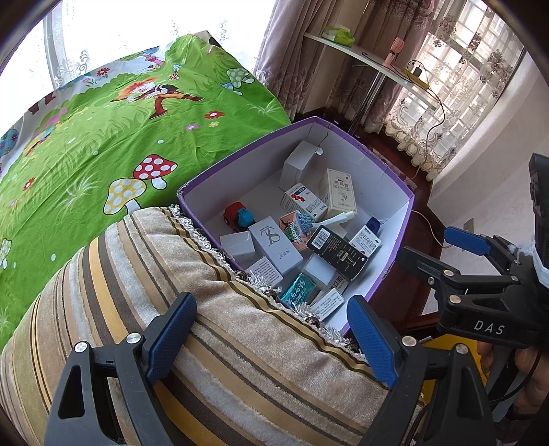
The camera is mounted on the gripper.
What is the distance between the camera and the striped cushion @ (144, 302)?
10 cm.

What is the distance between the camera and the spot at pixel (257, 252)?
31 cm.

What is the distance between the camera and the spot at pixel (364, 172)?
37 cm.

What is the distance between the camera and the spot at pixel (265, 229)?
31 cm.

